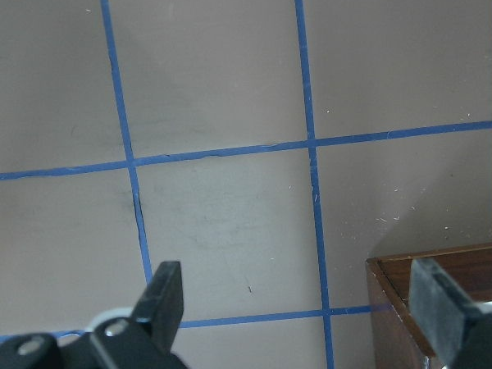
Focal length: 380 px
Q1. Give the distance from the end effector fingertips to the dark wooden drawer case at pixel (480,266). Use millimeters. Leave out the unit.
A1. 376

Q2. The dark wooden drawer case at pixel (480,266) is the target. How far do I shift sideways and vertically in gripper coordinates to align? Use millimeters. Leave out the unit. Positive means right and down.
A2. 228, 129

